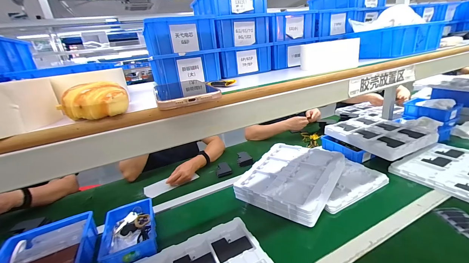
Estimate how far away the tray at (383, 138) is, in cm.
95.4
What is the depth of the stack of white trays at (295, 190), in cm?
77.7
